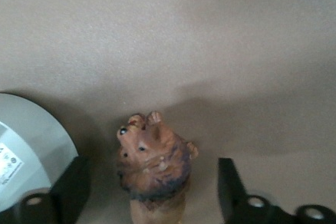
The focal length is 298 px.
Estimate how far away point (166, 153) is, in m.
0.130
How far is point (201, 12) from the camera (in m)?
0.180
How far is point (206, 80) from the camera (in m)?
0.186
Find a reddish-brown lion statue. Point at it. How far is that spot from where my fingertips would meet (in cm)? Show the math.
Where the fingertips would meet: at (153, 182), depth ≈ 16.4 cm
Reddish-brown lion statue: at (154, 162), depth ≈ 12.5 cm
Ahead = object depth − fingertip depth = 12.5 − 16.4 = -3.9 cm
Right of the fingertips ≈ 0.3 cm
Down from the fingertips ≈ -2.3 cm
Distance = √(ahead² + right² + down²) = √((-3.9)² + 0.3² + (-2.3)²) = 4.5 cm
